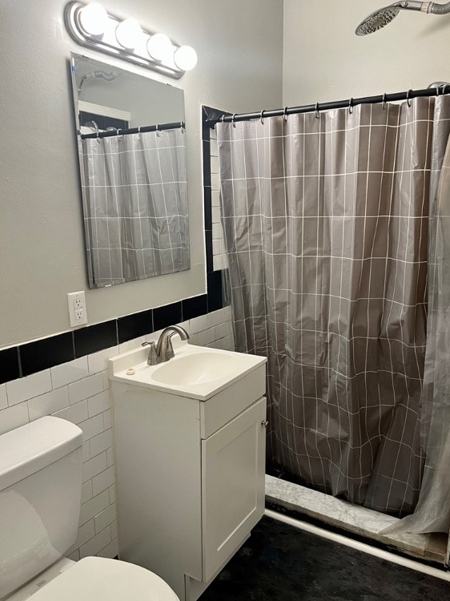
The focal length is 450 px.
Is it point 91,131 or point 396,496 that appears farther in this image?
point 396,496

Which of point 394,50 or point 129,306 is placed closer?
point 129,306

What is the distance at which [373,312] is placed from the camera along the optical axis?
6.53ft

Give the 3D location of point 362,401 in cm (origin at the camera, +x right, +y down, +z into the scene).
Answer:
(65, 47, 209)

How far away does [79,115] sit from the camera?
1.49 m

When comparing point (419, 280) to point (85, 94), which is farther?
point (419, 280)

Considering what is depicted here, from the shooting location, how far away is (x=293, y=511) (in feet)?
7.04

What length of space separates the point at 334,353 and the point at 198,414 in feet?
2.80

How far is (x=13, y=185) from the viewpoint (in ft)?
4.31

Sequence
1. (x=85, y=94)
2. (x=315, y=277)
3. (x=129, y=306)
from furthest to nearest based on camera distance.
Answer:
(x=315, y=277) → (x=129, y=306) → (x=85, y=94)

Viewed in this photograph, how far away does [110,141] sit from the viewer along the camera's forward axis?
1627 mm

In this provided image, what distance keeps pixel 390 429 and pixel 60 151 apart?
5.92 ft

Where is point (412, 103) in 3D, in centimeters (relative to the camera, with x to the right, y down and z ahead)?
(74, -77, 176)

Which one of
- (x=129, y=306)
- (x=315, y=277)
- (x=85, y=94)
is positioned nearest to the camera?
(x=85, y=94)

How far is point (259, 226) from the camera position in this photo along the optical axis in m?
2.22

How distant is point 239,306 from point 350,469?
962 millimetres

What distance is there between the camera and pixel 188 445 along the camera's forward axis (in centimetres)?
156

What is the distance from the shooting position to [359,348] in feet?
6.70

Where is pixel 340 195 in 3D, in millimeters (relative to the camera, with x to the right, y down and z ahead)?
(507, -458, 1957)

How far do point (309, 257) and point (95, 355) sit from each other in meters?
1.06

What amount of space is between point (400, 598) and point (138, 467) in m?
1.12

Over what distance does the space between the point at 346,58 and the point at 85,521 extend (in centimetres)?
258

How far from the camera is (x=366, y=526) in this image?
2007 mm
